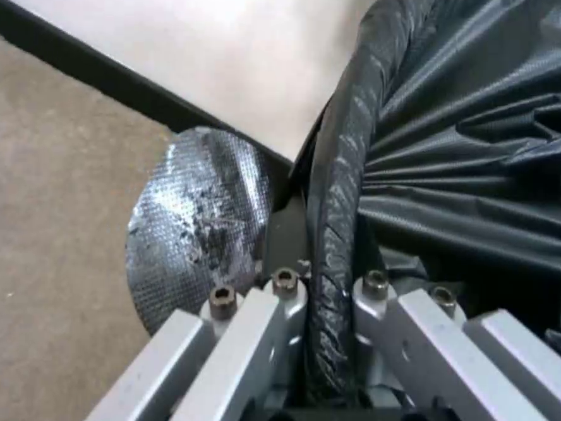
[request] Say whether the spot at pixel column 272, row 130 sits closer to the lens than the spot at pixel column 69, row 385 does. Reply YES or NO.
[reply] NO
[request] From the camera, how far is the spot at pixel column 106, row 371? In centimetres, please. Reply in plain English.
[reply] From where the picture was taken, the spot at pixel column 106, row 371 is about 35.7cm away.
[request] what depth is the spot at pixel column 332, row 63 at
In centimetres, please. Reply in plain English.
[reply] The spot at pixel column 332, row 63 sits 48.4cm from the camera.
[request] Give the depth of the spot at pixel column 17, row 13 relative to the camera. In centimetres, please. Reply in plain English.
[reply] From the lens, the spot at pixel column 17, row 13 is about 45.8cm away.
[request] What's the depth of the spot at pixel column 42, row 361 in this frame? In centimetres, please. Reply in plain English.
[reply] The spot at pixel column 42, row 361 lies at roughly 33.3cm from the camera.
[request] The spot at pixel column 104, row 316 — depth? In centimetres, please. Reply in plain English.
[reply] Relative to the camera, the spot at pixel column 104, row 316 sits at a depth of 37.9cm.
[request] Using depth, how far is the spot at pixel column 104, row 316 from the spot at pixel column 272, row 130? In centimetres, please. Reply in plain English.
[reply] Measured in 3D, the distance from the spot at pixel column 104, row 316 to the spot at pixel column 272, row 130 is 34.2cm.
